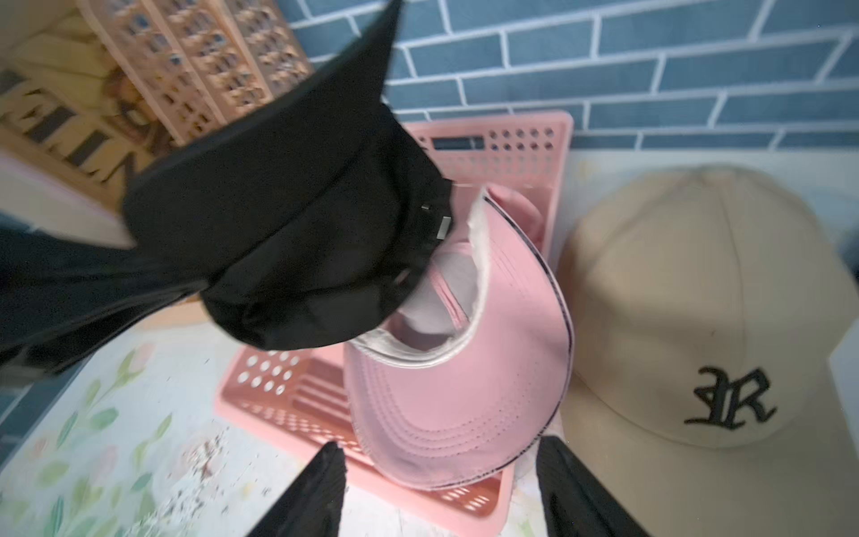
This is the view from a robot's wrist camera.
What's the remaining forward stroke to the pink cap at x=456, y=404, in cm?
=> Moving straight along its axis, the tool tip reaches the level of the pink cap at x=456, y=404 after 8.4 cm.
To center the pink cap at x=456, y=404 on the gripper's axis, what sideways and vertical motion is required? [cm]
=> The sideways and vertical offset from the gripper's axis to the pink cap at x=456, y=404 is 1.4 cm right and 7.4 cm down.
